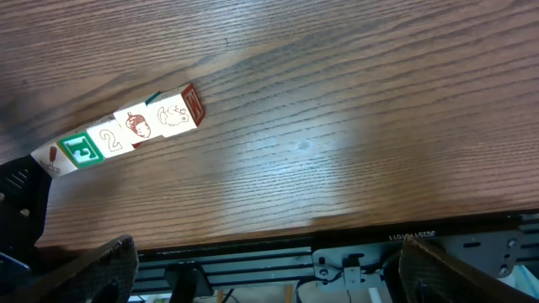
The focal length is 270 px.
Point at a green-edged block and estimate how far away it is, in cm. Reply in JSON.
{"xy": [77, 146], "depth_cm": 23.0}
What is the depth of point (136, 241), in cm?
32.7
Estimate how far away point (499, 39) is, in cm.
20.1
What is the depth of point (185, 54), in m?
0.218
